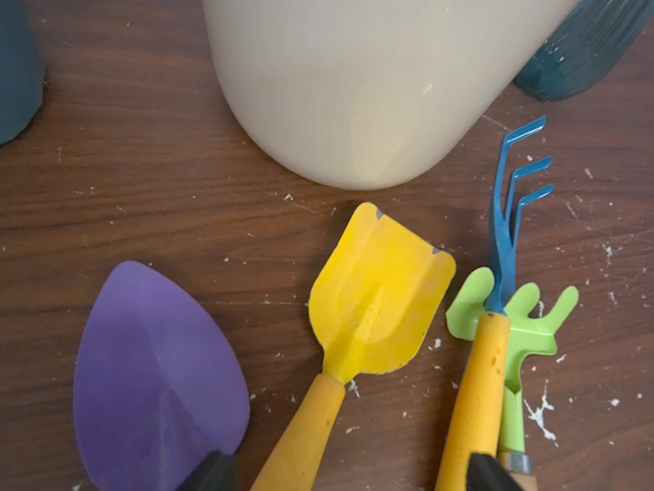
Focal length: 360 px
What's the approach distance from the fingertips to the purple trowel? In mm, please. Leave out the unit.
64
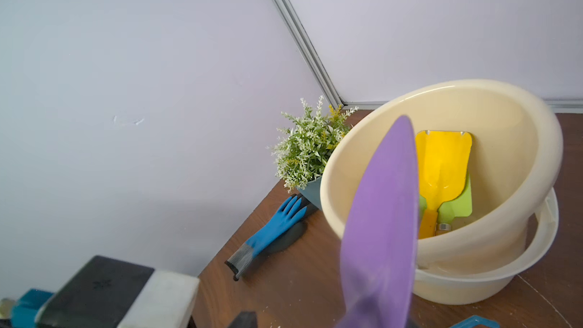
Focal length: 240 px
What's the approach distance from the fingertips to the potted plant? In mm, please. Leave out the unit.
321
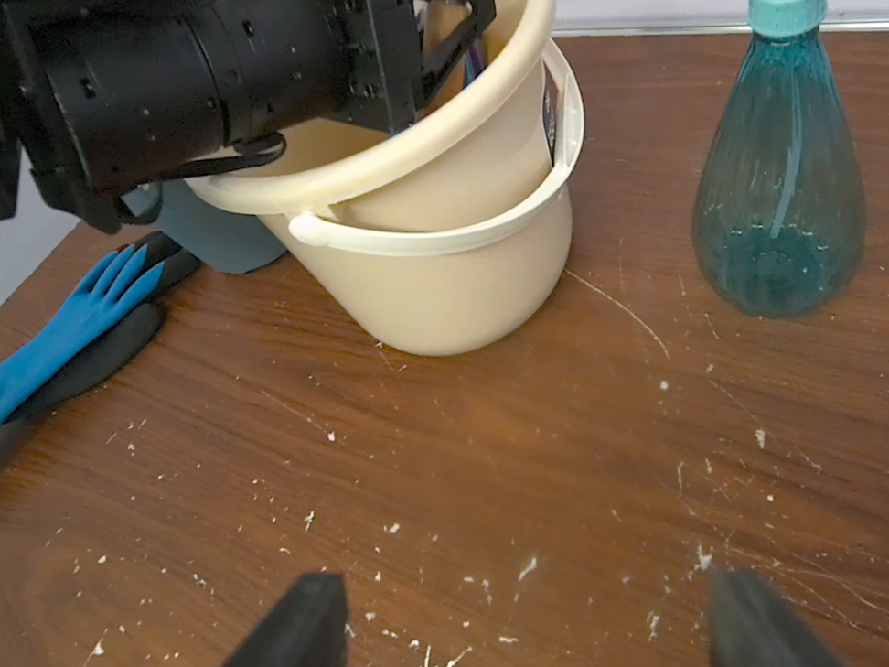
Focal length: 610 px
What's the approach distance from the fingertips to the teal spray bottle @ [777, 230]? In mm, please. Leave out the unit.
227
